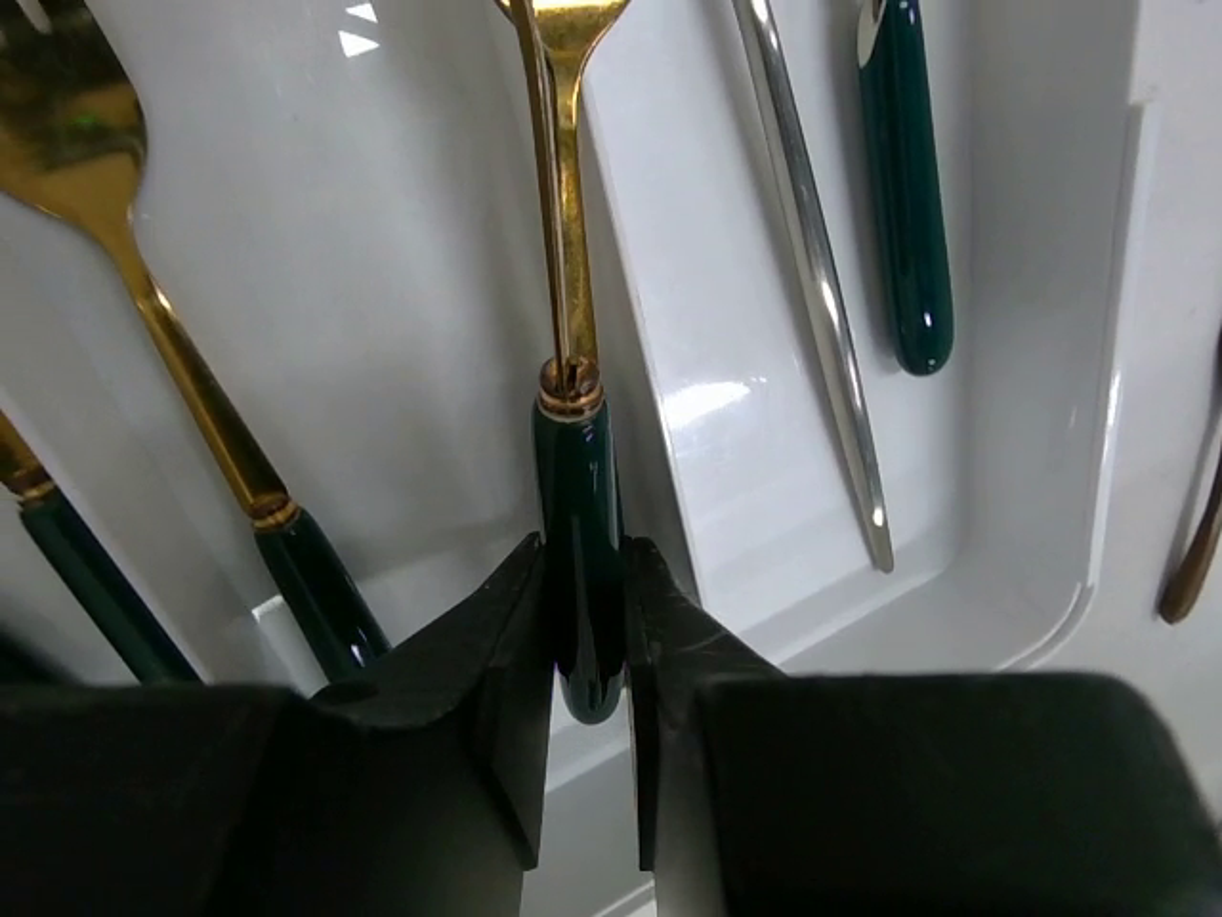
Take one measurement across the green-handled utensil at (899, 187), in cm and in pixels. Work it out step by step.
Physical span ≈ 1.3 cm
Edge pixels: (873, 190), (937, 183)
Span in pixels = √((937 - 873)² + (190 - 183)²) = 64 px
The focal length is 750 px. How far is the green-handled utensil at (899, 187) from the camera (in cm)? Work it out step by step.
Distance from the camera = focal length · physical span / span in pixels = 750 · 1.3 / 64 = 15.2 cm
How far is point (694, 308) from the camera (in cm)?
15.2
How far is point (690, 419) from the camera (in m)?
0.16
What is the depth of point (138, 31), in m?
0.10
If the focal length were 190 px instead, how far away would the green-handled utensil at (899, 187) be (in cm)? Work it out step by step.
Distance from the camera = focal length · physical span / span in pixels = 190 · 1.3 / 64 = 3.9 cm
